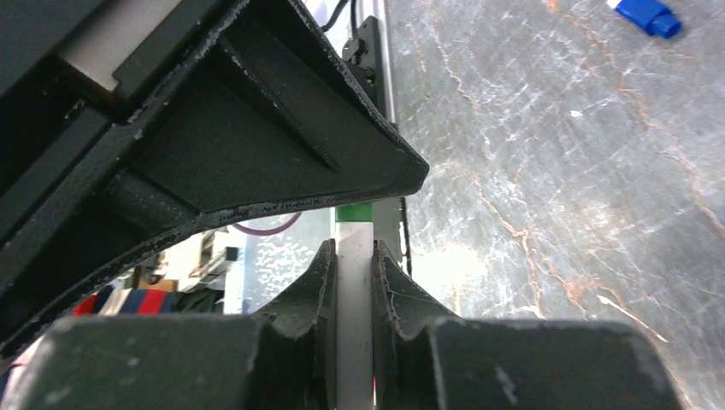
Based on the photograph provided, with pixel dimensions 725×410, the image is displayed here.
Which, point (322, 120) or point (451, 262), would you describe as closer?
point (322, 120)

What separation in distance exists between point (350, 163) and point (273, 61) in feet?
0.12

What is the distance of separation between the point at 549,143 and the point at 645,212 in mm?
70

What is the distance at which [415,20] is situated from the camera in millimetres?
380

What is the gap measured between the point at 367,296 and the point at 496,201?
0.575ft

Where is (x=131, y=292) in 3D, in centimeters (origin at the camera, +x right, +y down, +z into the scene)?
(-63.6, 23.9, 101.7)

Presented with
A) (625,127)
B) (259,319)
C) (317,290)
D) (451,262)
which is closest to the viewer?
(259,319)

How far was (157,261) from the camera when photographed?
942mm

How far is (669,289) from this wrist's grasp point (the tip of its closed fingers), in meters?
0.15

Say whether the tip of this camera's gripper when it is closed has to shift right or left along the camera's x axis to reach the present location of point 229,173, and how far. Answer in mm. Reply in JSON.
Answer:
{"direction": "left", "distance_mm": 32}

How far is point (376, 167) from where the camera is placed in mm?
121

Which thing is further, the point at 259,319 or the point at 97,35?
the point at 97,35

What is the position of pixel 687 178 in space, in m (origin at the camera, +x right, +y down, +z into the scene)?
(0.156, -0.013, 0.175)

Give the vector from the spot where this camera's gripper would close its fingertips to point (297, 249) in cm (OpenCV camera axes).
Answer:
(-8.6, 4.4, 36.9)

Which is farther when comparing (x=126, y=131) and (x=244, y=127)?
(x=244, y=127)

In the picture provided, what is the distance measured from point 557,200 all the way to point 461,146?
9.5 centimetres

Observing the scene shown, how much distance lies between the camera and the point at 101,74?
6.5cm

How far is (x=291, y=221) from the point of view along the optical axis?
1.823ft

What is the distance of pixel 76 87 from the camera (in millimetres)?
68

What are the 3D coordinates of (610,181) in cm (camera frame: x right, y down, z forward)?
(13.8, -1.4, 20.3)

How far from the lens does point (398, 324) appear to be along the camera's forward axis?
6.9cm

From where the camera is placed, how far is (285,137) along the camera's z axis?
0.10m

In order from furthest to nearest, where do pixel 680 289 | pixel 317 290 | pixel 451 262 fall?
pixel 451 262 > pixel 680 289 > pixel 317 290

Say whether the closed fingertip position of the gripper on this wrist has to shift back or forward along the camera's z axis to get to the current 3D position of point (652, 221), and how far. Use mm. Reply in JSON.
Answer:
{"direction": "forward", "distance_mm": 34}

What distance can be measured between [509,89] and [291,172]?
0.22 m

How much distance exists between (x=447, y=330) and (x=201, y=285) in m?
1.03

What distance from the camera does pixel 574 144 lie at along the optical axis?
22.2 centimetres
